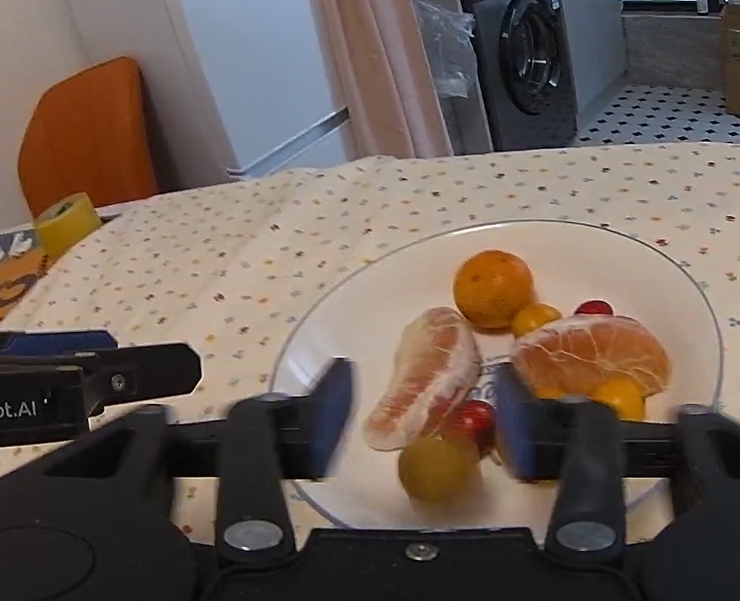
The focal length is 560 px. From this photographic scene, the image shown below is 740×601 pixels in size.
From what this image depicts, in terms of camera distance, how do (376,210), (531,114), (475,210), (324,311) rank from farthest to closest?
(531,114) → (376,210) → (475,210) → (324,311)

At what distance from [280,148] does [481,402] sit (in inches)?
39.18

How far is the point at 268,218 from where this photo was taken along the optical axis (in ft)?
1.671

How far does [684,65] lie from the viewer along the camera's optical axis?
7.062ft

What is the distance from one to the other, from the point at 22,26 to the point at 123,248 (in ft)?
3.382

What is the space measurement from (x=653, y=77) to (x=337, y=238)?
99.30 inches

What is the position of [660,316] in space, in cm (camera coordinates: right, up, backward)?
(13.5, -1.0, -23.9)

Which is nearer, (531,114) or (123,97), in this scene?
(123,97)

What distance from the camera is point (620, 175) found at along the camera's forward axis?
400mm

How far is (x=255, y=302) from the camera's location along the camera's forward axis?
40.2 centimetres

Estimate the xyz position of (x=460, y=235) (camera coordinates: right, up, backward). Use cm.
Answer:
(5.2, 3.8, -32.3)

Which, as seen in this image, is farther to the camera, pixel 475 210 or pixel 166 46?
pixel 166 46

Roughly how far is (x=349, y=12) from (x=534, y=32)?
34.45 inches

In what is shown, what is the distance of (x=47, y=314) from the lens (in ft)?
1.493

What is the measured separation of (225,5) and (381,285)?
0.893 m

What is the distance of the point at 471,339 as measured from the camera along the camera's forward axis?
0.897 feet

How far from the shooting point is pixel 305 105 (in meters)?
1.170

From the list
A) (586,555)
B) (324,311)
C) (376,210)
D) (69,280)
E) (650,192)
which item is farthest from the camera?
(69,280)

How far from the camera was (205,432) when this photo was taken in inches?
3.65

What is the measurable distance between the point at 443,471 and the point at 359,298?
0.130m

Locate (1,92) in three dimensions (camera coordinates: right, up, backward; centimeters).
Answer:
(-93.0, 47.8, -111.2)

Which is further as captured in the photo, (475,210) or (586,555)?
(475,210)

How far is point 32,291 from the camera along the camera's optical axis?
1.668 ft
